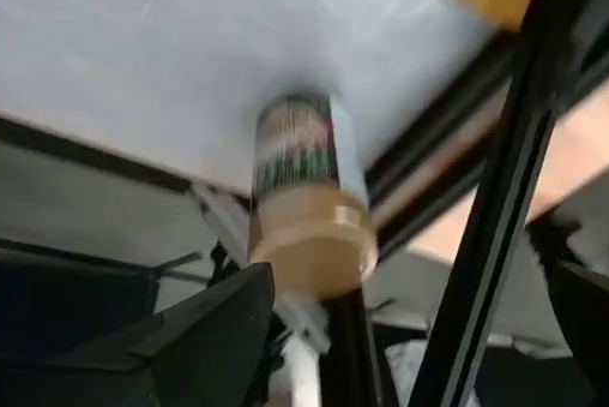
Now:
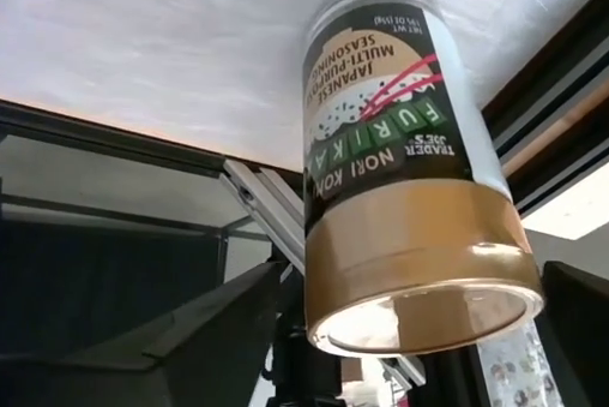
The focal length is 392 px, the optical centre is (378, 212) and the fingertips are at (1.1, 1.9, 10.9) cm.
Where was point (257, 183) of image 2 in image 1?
[213, 200]
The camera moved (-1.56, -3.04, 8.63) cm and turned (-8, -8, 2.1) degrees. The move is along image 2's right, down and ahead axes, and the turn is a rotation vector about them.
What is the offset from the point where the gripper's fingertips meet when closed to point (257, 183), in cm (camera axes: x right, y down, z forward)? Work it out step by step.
Same point in image 1: (213, 200)
Lens distortion: small
Without the rotation = (213, 200) rotated by (8, 8, -2.1) degrees = (271, 151)
Shift in y = 151 − 183 = -32 px
Pixels from centre = 151 − 212 = -61 px
Depth = (focal length × move down − pixels from centre × move ahead) ÷ shift = (392 × (-3.04) − (-61) × 8.63) ÷ (-32) = (-1191.68 − (-526.43)) ÷ (-32) = -665.25 ÷ (-32) = 20.8 cm
Right of the camera = (x − centre x) × depth ÷ focal length = (257 − 378) × 20.8 ÷ 392 = -6.4 cm
Down from the camera = (y − centre y) × depth ÷ focal length = (183 − 212) × 20.8 ÷ 392 = -1.5 cm
Offset = (right, down, depth) − fingertips = (-6.4, -1.5, 20.8) − (1.1, 1.9, 10.9) = (-7.5, -3.4, 9.9) cm
Is that point where the fingertips would close? no
